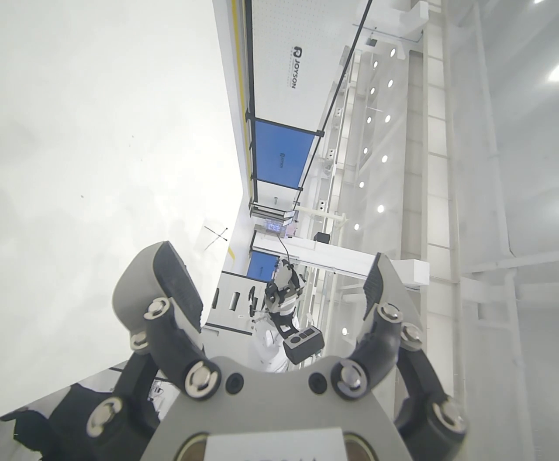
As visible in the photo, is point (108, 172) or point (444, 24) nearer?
point (108, 172)

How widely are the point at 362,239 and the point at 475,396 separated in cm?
337.7

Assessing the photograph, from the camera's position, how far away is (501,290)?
2781 millimetres

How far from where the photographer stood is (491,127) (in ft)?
10.075

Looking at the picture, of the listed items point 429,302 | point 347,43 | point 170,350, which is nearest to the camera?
point 170,350

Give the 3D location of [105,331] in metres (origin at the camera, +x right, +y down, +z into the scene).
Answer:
(-0.225, 0.114, 0.254)

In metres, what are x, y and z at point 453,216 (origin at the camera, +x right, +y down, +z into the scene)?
(3.202, -0.503, 3.542)

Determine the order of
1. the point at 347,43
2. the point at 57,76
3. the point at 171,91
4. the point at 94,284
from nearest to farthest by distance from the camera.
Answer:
the point at 57,76, the point at 94,284, the point at 171,91, the point at 347,43

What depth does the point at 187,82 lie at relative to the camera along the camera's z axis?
1.008ft

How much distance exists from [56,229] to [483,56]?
5.936 meters

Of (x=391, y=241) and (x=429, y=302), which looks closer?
(x=429, y=302)

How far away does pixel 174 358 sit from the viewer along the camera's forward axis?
68mm

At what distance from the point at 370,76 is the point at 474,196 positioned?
15.751 feet

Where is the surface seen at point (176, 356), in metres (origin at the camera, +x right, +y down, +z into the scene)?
(-0.035, 0.039, 0.068)

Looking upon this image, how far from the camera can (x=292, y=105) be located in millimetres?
2112

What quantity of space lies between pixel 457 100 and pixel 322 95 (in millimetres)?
3688

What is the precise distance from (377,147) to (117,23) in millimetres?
6182

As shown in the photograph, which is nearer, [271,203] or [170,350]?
[170,350]

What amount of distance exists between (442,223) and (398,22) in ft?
13.547

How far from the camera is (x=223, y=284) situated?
1464mm

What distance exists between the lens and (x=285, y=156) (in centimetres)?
289.8

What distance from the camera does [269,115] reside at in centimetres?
229.6

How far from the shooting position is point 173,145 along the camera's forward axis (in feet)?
1.023
